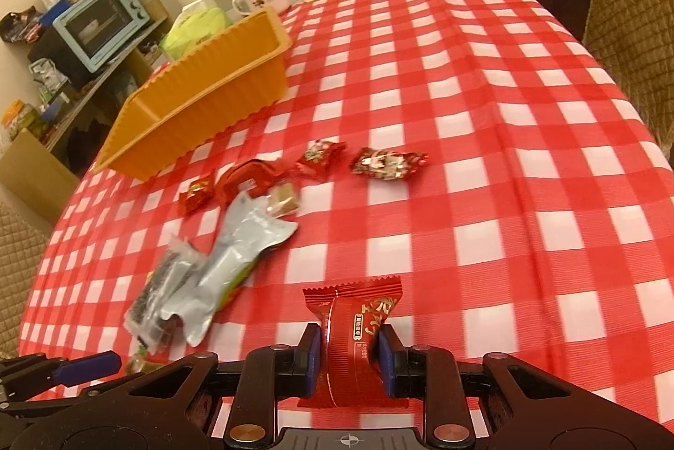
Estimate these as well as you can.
- Looking at this photo, what's the depth of the orange basket?
- Around 29.8cm.
- how long is the red snack packet located at <320, 157>
- close to 3.3cm
- Tell me how wide the red snack packet located at <320, 157> is.
- Roughly 2.3cm.
